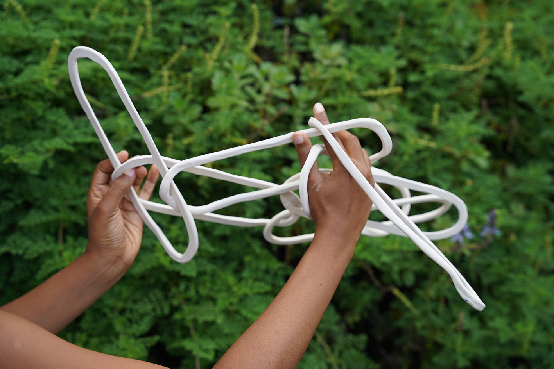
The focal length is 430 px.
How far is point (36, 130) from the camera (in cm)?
68.6
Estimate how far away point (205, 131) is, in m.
0.76
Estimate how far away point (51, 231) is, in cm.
69.1
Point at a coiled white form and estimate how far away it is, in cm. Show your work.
Location: (273, 189)
Opposite edges: (94, 129), (459, 229)
Apparent size = sqrt((459 - 94)**2 + (229 - 129)**2) = 378 px
Actual size ~ 45.0 cm
Depth = focal length * actual size / apparent size = 430 * 45.0 / 378 = 51.2 cm
